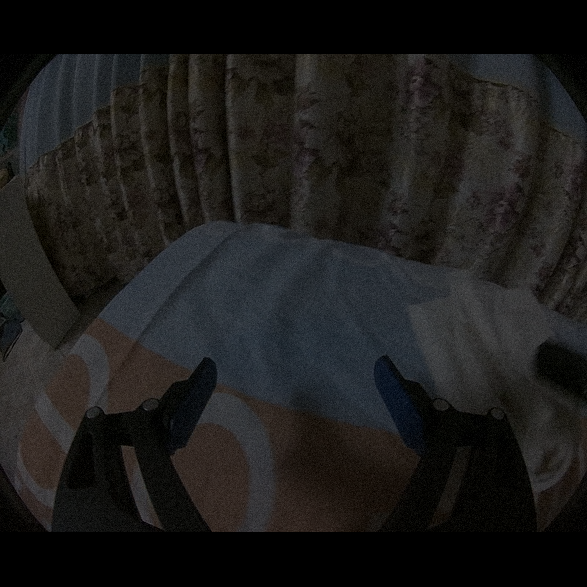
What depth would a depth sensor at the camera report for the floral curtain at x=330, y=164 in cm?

roughly 37.2 cm

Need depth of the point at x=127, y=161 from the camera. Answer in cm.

roughly 45.4 cm

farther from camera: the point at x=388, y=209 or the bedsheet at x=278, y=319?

the point at x=388, y=209

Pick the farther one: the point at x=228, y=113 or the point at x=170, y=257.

the point at x=228, y=113

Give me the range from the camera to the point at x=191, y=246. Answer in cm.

roughly 27.8 cm

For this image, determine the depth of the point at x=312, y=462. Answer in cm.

roughly 11.8 cm

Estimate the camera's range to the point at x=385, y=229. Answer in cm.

roughly 48.1 cm

